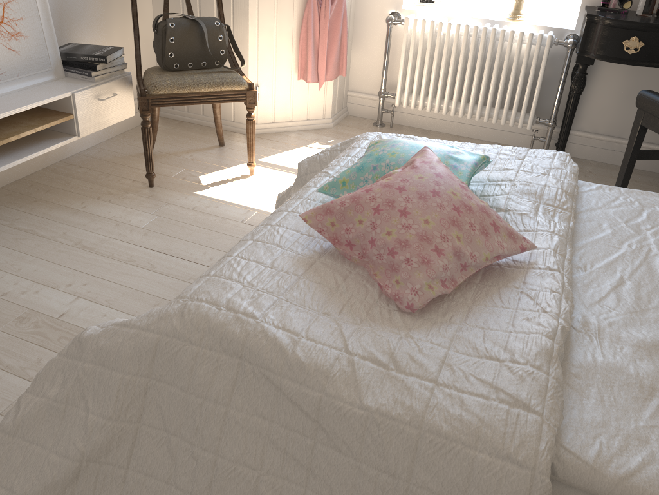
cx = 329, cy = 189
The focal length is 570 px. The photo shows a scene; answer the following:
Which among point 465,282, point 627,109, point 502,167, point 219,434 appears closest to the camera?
point 219,434

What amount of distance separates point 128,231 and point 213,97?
705 millimetres

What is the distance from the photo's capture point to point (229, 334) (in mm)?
990

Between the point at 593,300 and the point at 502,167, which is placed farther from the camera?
the point at 502,167

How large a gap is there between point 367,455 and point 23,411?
0.66 m

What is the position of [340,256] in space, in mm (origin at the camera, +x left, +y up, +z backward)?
(-23, -144, -1225)

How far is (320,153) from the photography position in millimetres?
2045

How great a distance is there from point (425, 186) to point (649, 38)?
196 centimetres

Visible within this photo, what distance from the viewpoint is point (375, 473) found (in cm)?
86

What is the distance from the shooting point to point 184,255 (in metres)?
2.10

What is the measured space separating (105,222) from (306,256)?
1353mm

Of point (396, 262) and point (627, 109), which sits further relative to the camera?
point (627, 109)

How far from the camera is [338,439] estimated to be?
89 cm

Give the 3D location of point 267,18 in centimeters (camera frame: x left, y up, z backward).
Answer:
(33, 91, -302)

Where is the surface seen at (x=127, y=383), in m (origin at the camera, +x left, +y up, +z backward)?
(0.36, -0.34, -1.01)

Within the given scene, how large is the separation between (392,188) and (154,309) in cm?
53

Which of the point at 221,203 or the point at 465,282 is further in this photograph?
the point at 221,203

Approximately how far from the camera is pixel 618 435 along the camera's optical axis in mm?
865

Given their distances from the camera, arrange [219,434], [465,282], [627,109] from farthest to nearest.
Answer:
[627,109] → [465,282] → [219,434]

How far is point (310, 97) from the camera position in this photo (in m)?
3.33

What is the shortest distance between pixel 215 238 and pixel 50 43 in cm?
111

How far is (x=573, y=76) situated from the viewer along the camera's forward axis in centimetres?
305

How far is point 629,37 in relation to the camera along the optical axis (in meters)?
2.57
